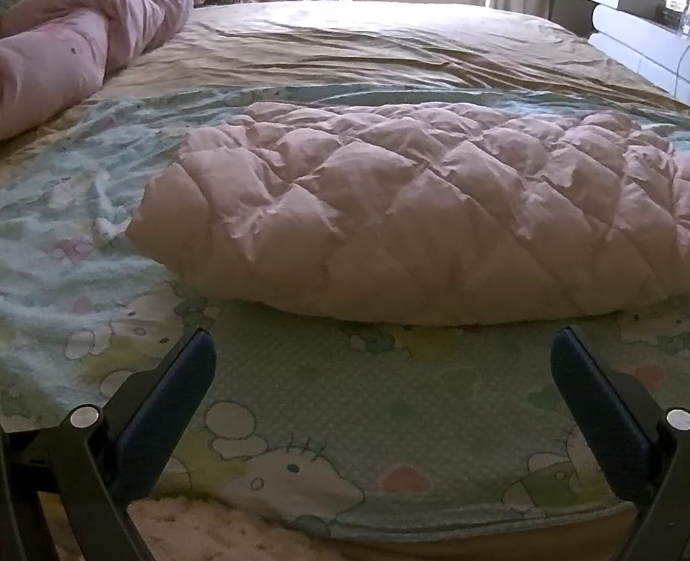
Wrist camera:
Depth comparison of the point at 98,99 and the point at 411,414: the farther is the point at 98,99.
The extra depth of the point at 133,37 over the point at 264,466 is 61.5 cm.
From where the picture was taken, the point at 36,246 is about 40.3 cm away.
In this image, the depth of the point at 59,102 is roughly 67.9 cm.
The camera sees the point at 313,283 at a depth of 26.4 cm.
